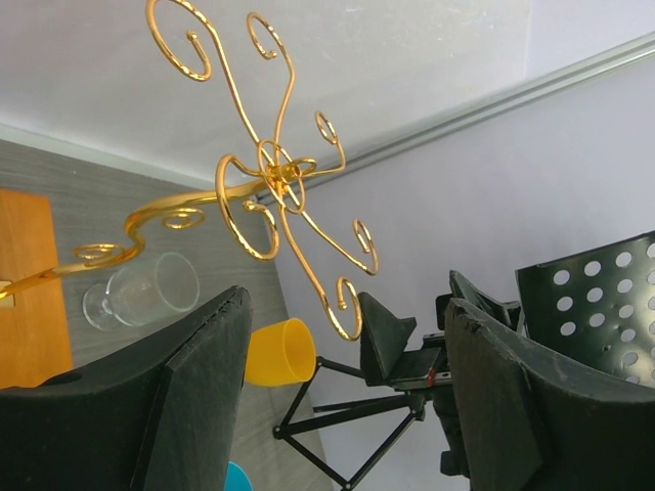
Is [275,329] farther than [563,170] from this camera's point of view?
No

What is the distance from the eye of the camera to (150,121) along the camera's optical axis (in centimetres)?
59.2

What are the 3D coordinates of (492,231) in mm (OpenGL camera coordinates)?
(315, 26, -821)

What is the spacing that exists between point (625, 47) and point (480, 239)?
16.33 inches

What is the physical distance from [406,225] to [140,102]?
528 millimetres

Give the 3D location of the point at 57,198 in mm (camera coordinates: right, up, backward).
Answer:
(-310, 54, -528)

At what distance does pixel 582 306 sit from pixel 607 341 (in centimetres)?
7.6

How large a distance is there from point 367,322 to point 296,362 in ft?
0.80

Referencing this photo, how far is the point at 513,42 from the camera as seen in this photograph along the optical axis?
63.2 centimetres

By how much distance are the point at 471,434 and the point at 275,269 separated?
33.21 inches

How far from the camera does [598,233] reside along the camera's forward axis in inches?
29.65

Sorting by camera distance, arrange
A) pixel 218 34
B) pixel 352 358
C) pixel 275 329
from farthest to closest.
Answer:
pixel 352 358
pixel 275 329
pixel 218 34

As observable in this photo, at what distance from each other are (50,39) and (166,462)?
45.6cm

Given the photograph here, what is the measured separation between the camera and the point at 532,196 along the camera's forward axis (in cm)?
79.7

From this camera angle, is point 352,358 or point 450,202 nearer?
point 450,202

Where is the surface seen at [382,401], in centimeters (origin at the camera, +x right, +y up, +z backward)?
(9.1, -25.6, -71.9)

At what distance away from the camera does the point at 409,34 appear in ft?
1.80

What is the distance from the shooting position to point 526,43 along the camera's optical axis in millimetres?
643

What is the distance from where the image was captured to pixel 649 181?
726mm

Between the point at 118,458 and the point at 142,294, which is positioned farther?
the point at 142,294

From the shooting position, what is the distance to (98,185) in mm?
589

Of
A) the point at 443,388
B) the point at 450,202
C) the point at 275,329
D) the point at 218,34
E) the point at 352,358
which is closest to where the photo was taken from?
the point at 443,388

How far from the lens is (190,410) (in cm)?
9.3
